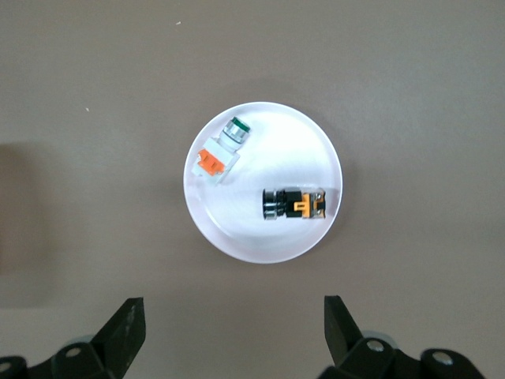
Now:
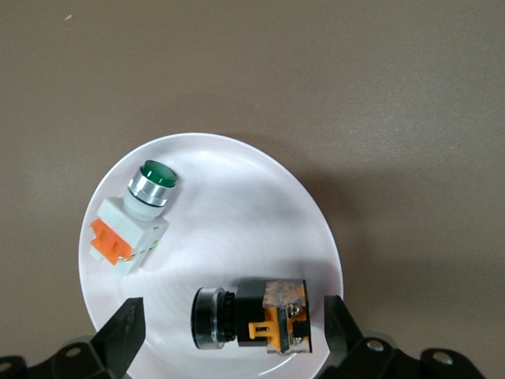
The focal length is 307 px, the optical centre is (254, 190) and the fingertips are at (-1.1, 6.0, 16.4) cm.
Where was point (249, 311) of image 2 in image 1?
[294, 197]
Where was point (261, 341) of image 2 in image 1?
[299, 213]
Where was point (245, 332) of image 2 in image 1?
[292, 207]
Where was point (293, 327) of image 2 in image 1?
[316, 205]
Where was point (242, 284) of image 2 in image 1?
[286, 189]
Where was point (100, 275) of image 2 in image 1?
[193, 187]
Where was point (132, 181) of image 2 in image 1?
[226, 128]
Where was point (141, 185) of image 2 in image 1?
[233, 129]
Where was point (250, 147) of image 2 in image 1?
[297, 112]
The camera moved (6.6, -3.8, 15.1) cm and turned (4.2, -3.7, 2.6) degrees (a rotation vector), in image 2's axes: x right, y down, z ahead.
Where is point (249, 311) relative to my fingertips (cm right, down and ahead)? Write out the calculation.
Match in image 1: (294, 197)
Lens distortion: small
Without the rotation = (294, 197) rotated by (-4.2, 3.7, -2.6) degrees = (315, 217)
Shift in y = 217 - 311 = -94 px
Pixels from centre = 217 - 190 = 27 px
Depth = (focal length * move down - pixels from centre * move ahead) / shift = (307 * (-3.8) - 27 * 15.1) / (-94) = (-1166.6 - 407.7) / (-94) = -1574.3 / (-94) = 16.7 cm
Right of the camera = (x - centre x) * depth / focal length = (249 - 254) * 16.7 / 307 = -0.3 cm
Down from the camera = (y - centre y) * depth / focal length = (311 - 190) * 16.7 / 307 = 6.6 cm
Offset = (right, down, depth) - fingertips = (-0.3, 6.6, 16.7) - (-1.1, 6.0, 16.4) = (0.8, 0.6, 0.3) cm
Between the fingers? yes
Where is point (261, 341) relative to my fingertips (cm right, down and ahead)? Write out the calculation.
Match in image 1: (299, 213)
Lens distortion: small
Without the rotation = (299, 213) rotated by (-4.2, 3.7, -2.6) degrees = (321, 234)
Shift in y = 234 - 341 = -107 px
Pixels from centre = 234 - 190 = 44 px
Depth = (focal length * move down - pixels from centre * move ahead) / shift = (307 * (-3.8) - 44 * 15.1) / (-107) = (-1166.6 - 664.4) / (-107) = -1831 / (-107) = 17.1 cm
Right of the camera = (x - centre x) * depth / focal length = (261 - 254) * 17.1 / 307 = 0.4 cm
Down from the camera = (y - centre y) * depth / focal length = (341 - 190) * 17.1 / 307 = 8.4 cm
Offset = (right, down, depth) - fingertips = (0.4, 8.4, 17.1) - (-1.1, 6.0, 16.4) = (1.5, 2.4, 0.7) cm
Between the fingers? no
